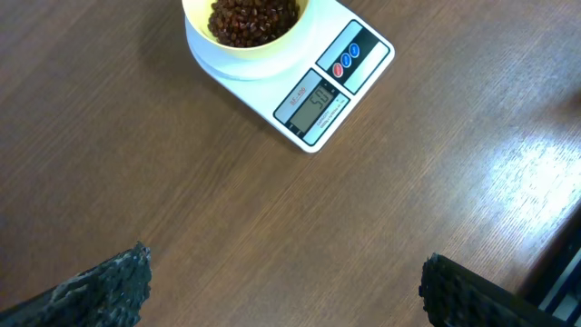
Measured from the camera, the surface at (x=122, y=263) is 8 cm away.
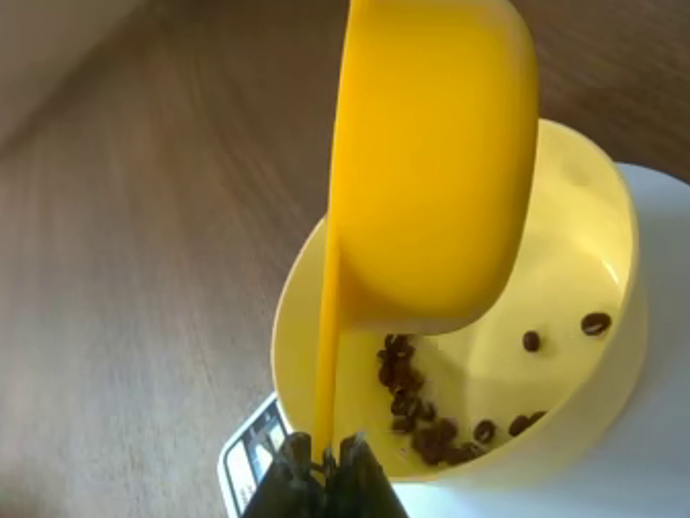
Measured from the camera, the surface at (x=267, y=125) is 48 cm away.
